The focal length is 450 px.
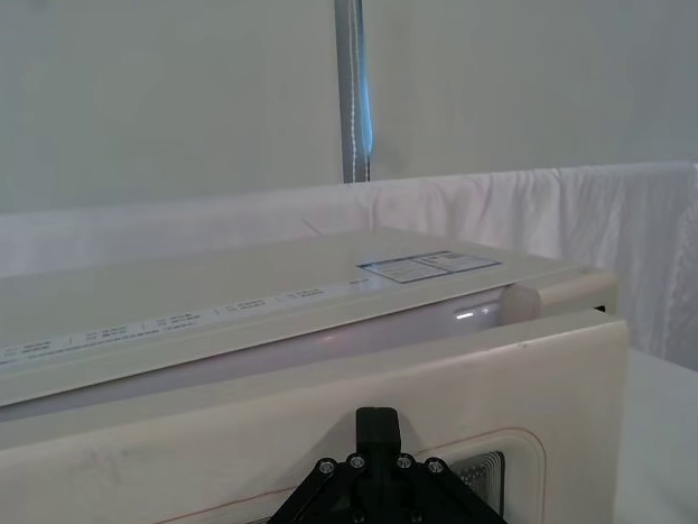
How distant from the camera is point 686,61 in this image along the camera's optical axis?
1.202 metres

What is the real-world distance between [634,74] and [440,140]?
0.621m

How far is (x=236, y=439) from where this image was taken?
0.166m

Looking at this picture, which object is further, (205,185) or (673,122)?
(673,122)

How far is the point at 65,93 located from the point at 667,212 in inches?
42.97

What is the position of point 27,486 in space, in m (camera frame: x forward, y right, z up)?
(0.151, -0.110, -0.077)

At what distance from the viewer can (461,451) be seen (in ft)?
0.633

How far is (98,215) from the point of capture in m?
0.470

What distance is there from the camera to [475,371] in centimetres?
18.9

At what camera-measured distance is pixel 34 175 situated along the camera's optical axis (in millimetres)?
639

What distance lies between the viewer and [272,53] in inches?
29.78

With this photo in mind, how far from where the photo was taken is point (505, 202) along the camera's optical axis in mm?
701

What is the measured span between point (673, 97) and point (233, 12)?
1.194m

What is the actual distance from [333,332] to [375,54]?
29.38 inches

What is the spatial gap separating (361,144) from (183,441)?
0.751 metres

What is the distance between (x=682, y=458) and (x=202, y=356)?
1.773 feet

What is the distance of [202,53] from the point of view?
2.331 ft

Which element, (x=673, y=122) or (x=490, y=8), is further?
(x=673, y=122)

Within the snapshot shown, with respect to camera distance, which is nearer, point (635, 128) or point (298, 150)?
point (298, 150)

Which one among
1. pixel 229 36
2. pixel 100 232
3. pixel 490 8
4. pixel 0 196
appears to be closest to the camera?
pixel 100 232

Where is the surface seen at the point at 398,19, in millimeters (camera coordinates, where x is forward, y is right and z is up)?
(844, 94, 463)

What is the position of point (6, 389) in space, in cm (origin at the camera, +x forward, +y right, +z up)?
(17.9, -14.0, -5.2)

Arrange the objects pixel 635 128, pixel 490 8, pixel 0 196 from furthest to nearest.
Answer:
pixel 635 128
pixel 490 8
pixel 0 196
